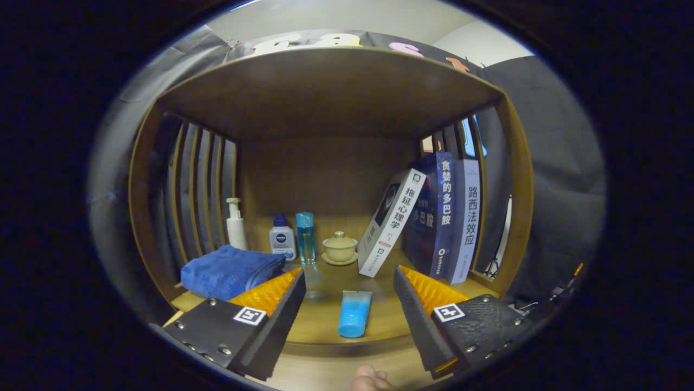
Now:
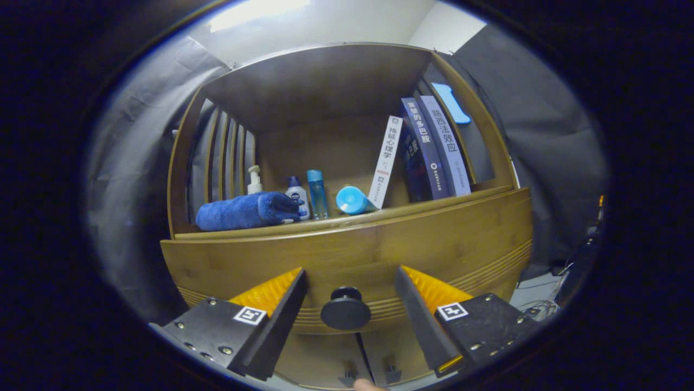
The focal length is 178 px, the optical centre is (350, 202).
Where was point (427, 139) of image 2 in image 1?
[447, 220]
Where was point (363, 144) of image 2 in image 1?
[364, 175]
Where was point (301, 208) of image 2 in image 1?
[287, 251]
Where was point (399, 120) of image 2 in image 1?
[421, 178]
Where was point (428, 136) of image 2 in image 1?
[450, 217]
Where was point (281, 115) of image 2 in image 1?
[269, 128]
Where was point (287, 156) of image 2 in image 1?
[273, 178]
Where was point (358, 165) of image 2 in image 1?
[354, 203]
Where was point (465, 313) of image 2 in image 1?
on the gripper
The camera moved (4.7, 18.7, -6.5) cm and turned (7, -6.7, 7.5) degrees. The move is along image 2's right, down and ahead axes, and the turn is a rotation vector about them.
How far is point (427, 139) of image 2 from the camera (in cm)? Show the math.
Match in image 1: (447, 220)
Lens distortion: too large to triangulate
Estimated depth ≈ 30.8 cm
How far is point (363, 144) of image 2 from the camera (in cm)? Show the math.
Match in image 1: (364, 175)
Lens distortion: too large to triangulate
Estimated depth ≈ 55.6 cm
